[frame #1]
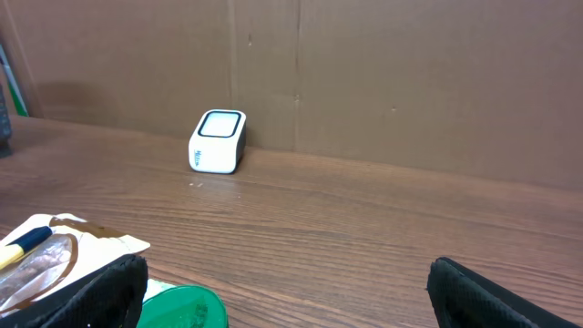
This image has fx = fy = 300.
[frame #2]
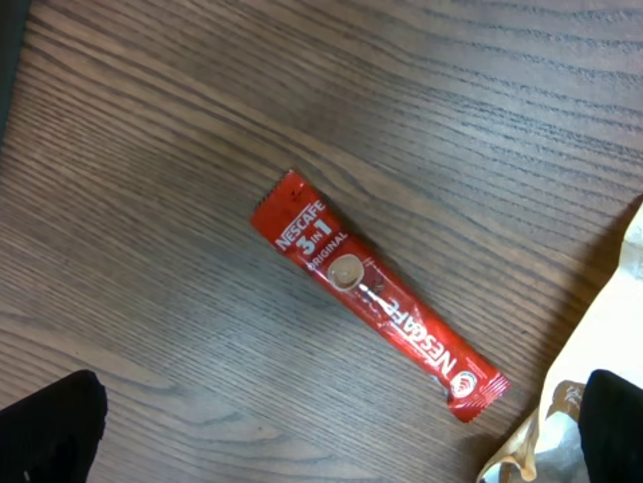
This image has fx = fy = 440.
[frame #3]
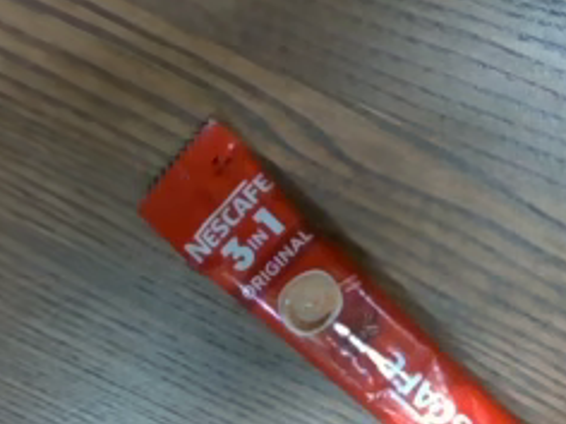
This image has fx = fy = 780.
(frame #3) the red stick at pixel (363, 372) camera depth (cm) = 21.2
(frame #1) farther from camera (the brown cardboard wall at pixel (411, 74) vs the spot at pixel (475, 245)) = brown cardboard wall at pixel (411, 74)
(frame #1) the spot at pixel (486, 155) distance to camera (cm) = 54.4
